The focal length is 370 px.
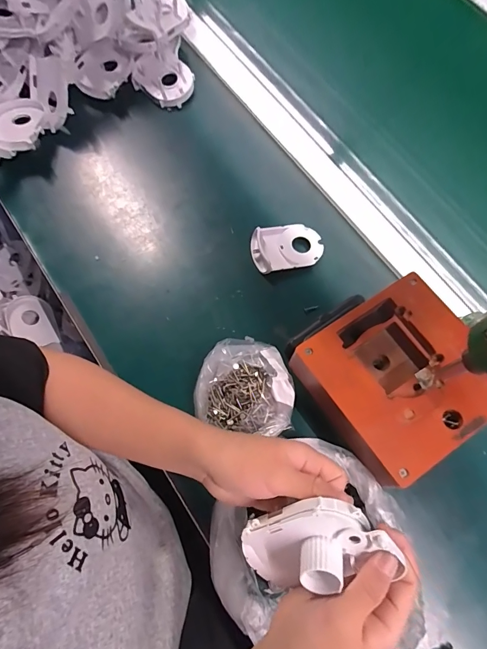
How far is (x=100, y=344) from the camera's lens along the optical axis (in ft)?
1.332

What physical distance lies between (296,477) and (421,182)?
147.6 centimetres

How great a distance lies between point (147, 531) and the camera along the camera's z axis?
1.121 feet

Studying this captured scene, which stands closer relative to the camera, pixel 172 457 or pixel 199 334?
pixel 172 457

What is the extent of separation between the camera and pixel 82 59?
538 mm

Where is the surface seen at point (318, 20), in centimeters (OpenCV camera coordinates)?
(20.8, -84.2, 119.0)

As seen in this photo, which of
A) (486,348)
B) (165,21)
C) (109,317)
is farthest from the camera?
(165,21)

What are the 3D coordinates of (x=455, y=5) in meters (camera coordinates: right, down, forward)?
(0.545, -0.805, 1.099)

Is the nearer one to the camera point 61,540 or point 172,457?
point 61,540

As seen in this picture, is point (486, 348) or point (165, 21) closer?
point (486, 348)

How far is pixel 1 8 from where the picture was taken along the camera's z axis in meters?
0.495

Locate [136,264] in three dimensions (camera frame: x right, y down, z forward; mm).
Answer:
(-129, -66, 452)

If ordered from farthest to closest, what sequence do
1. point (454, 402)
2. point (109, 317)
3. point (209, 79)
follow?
point (209, 79) → point (109, 317) → point (454, 402)

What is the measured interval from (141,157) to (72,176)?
9.2 cm

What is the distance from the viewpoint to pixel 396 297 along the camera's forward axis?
36.7cm

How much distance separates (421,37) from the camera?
3.825 feet

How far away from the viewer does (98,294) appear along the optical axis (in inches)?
16.94

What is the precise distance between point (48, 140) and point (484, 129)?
132.9cm

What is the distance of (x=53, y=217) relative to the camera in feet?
1.560

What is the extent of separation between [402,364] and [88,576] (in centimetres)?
32.9

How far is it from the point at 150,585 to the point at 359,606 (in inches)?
7.42

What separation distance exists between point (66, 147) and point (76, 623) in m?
0.537

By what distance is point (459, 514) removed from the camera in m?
0.351
